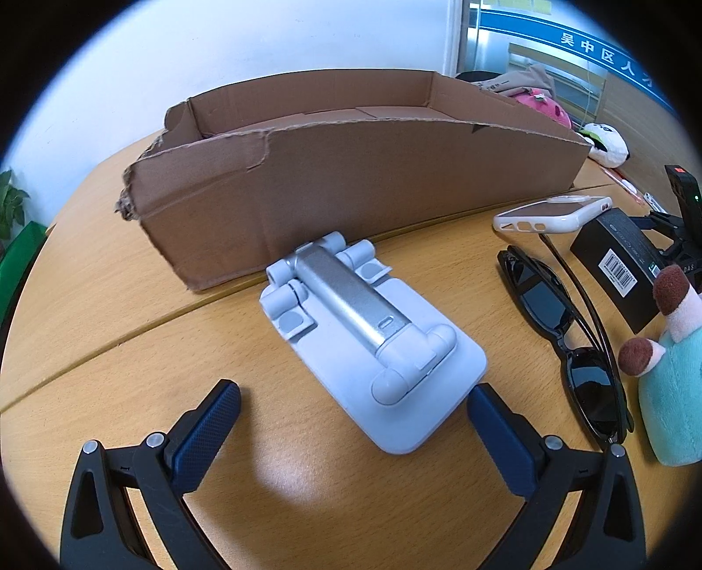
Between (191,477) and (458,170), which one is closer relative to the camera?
(191,477)

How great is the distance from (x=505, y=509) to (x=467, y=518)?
0.019 m

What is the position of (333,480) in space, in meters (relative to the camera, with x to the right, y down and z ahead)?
(-0.007, 0.072, 0.092)

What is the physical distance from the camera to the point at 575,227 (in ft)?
0.409

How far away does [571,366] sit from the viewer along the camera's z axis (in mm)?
110

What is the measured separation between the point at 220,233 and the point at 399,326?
9.0cm

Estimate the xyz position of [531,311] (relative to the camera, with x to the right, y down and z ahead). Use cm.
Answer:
(10.5, 0.6, 13.2)

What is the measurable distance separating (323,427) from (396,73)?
48.5cm

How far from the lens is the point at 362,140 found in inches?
3.83

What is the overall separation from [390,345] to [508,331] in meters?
0.077

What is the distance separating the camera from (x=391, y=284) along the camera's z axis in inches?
5.42

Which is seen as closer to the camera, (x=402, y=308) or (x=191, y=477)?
(x=191, y=477)

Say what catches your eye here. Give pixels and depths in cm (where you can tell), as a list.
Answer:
- tabletop (109, 307)
- folded phone stand (366, 340): 11.0 cm
- cardboard box (351, 175): 11.3 cm

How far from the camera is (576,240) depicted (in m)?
0.167

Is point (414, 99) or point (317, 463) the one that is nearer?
point (317, 463)

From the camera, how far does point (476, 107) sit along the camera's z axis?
1.052 ft

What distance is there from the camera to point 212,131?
0.293 m

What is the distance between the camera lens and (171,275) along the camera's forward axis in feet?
0.499
